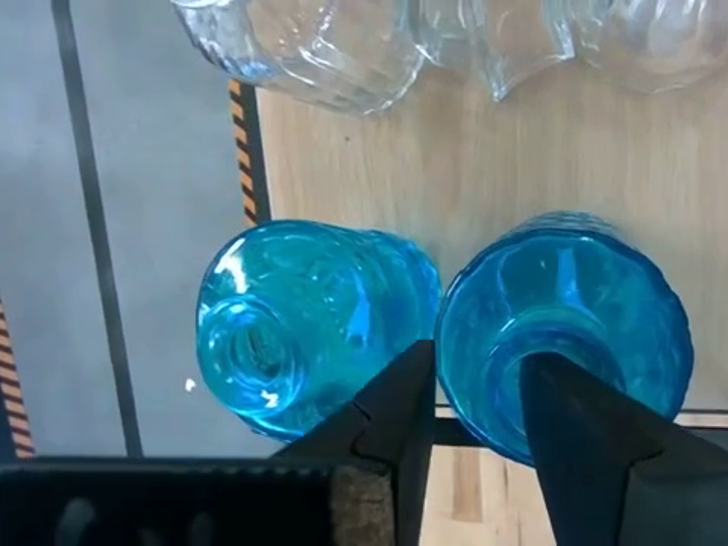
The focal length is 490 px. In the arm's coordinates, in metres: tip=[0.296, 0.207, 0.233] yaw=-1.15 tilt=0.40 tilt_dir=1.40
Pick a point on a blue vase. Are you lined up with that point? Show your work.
Blue vase: pixel (560, 290)
Spot straight below the gripper: (485, 362)
Gap right in the image ≈ 0.015 m
Gap up in the image ≈ 0.016 m
Image right, in the arm's axes = (cos(yaw), sin(yaw)) = (cos(-1.15), sin(-1.15)) = (0.408, -0.913)
Image up, in the arm's axes = (-sin(yaw), cos(yaw)) = (0.913, 0.408)
Move = gap right * image right + gap up * image up = 0.015 * (0.408, -0.913) + 0.016 * (0.913, 0.408) = (0.021, -0.007) m
Target = tip + move = (0.296, 0.207) + (0.021, -0.007) = (0.317, 0.200) m
Length of the move = sqrt(0.021^2 + (-0.007)^2) = 0.022 m
Lined up (within 0.02 m)? 0.022 >= 0.02, so no
